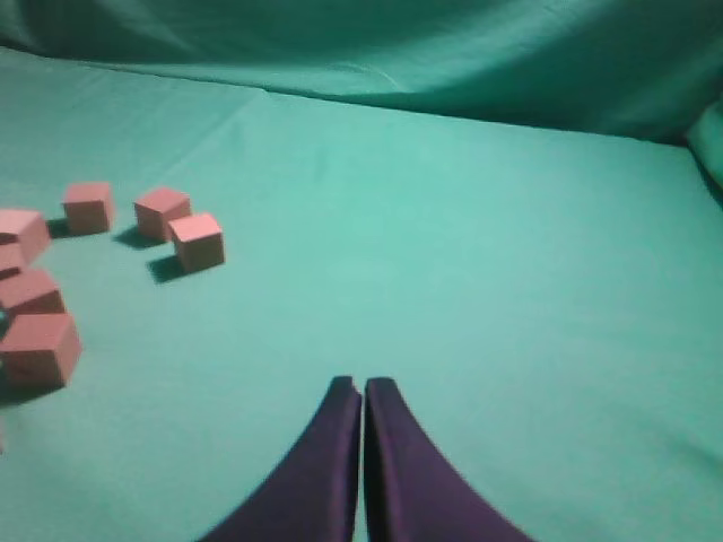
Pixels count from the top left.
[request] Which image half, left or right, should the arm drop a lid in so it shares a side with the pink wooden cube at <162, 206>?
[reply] left
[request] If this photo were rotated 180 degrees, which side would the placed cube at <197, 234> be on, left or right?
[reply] right
